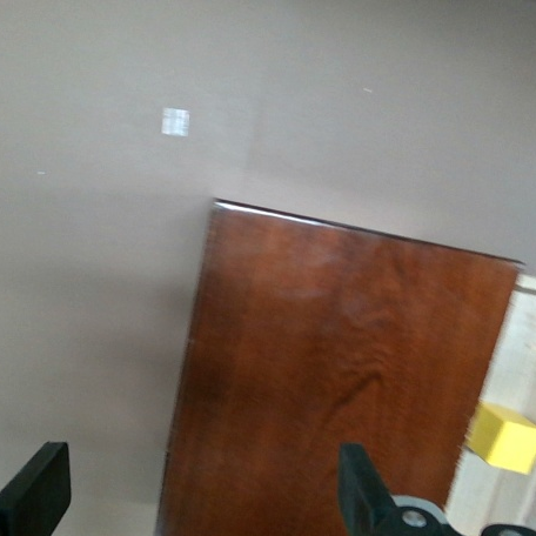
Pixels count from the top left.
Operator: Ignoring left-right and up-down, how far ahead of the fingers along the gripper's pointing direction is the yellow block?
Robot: 27.7 cm
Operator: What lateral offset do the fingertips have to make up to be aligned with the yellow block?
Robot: right 28.2 cm
